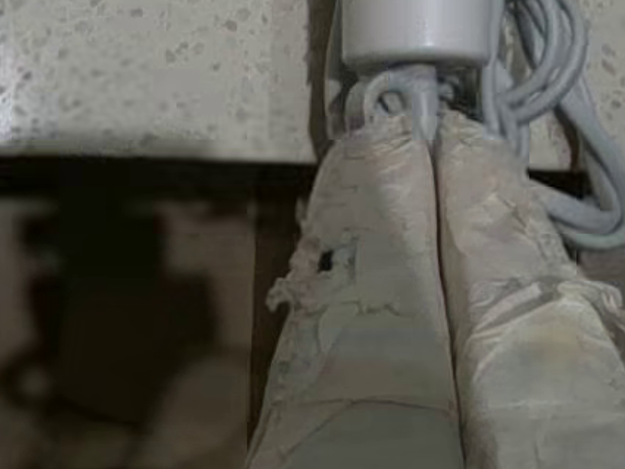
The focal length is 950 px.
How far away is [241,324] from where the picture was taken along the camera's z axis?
33.45 inches

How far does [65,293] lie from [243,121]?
56.1 centimetres

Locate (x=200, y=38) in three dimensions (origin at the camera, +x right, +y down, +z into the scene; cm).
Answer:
(-3.1, -5.5, 26.6)

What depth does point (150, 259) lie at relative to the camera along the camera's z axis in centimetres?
82.0

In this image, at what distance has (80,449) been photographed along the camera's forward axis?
807 millimetres

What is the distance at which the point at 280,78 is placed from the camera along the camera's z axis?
0.907ft

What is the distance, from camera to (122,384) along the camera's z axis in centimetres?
81.6

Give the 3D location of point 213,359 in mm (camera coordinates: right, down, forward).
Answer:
(-86, 109, 842)

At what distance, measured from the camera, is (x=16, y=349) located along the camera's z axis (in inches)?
30.92

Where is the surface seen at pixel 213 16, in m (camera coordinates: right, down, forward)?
(-0.028, -0.061, 0.267)

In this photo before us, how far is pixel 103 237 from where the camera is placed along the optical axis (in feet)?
2.642

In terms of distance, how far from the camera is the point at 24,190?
0.780 meters

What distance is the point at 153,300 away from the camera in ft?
2.697
